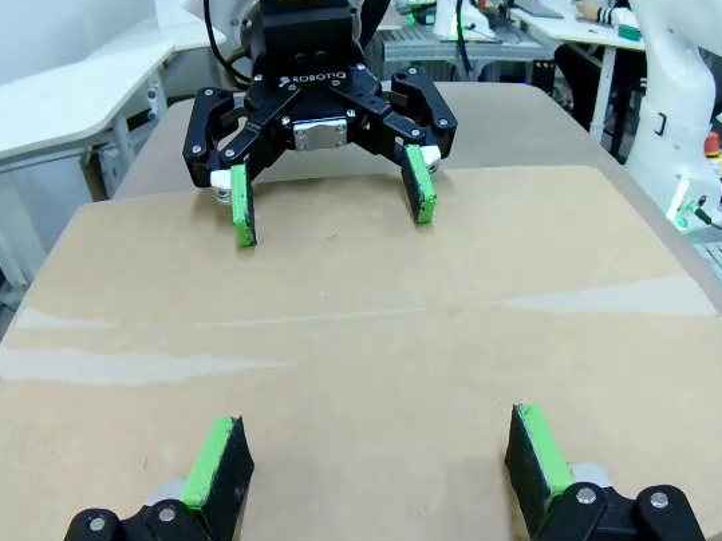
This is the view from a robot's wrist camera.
What depth would a depth sensor at the camera report for point 219,489? Tell me briefly.
Roughly 106 millimetres from the viewpoint.
Looking from the camera, how much further away is point 91,51 than point 657,12? Tell me briefly.
by 1336 millimetres
Determine whether point 505,426 or point 490,520 is closer to the camera. Answer in a sentence.
Point 490,520 is in front.
Which of these two is further from the camera: point 177,348, point 658,410? Answer in a sentence.
The more distant is point 177,348.
how far away is point 177,348 from point 505,426
Tell me briefly.
128 millimetres
